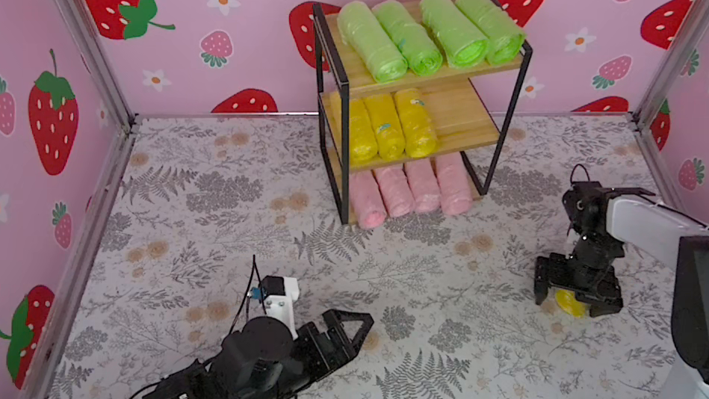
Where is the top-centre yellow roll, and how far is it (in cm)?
(390, 136), 90.2 cm
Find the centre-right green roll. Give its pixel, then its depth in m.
(503, 42), 0.803 m
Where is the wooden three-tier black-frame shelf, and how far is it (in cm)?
(473, 103), 102.9 cm
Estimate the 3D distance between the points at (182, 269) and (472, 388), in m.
0.54
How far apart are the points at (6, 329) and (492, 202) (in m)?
0.88
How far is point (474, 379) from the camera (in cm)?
86.8
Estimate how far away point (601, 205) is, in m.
0.73
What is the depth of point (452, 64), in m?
0.81
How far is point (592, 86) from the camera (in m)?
1.21
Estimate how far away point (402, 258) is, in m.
1.01
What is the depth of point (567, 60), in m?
1.15
